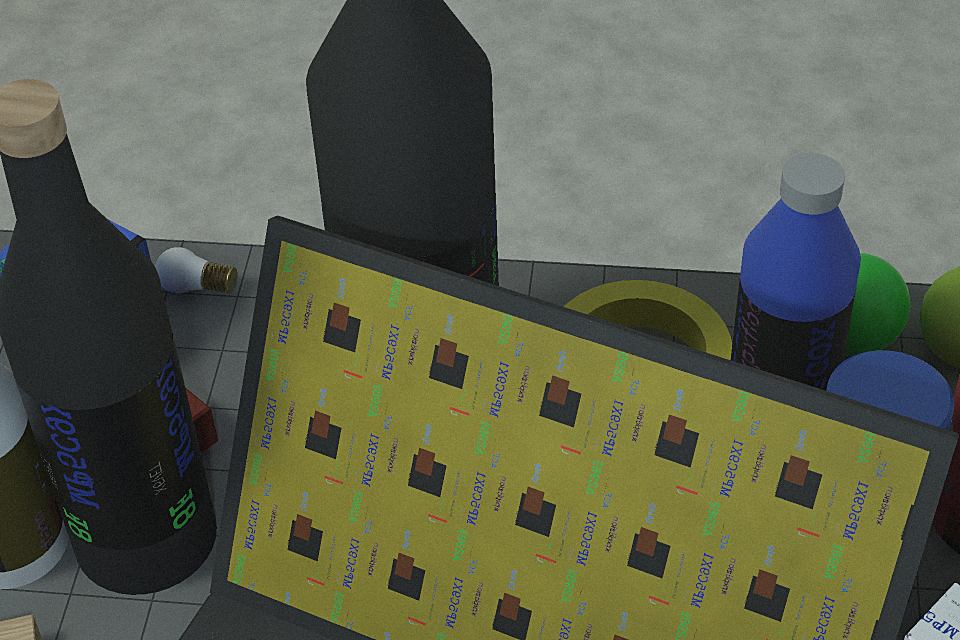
please estimate depth for the point at (x=22, y=148)

72 centimeters

How far away from the viewer does the bottle at (x=798, y=278) sit?

87 centimeters

What distance separates the bulb at (x=193, y=272) from the camera?

105 centimeters

Could you figure out which of the point at (x=307, y=184) and the point at (x=827, y=483) is farther away?

the point at (x=307, y=184)

The point at (x=932, y=86) — depth?

253 centimeters

Give the depth of the point at (x=726, y=541) relative to the camera.

79 centimeters

How far away from the viewer does the point at (x=486, y=357) sit?

81 centimeters

depth from camera for the point at (x=807, y=290)

87 centimeters

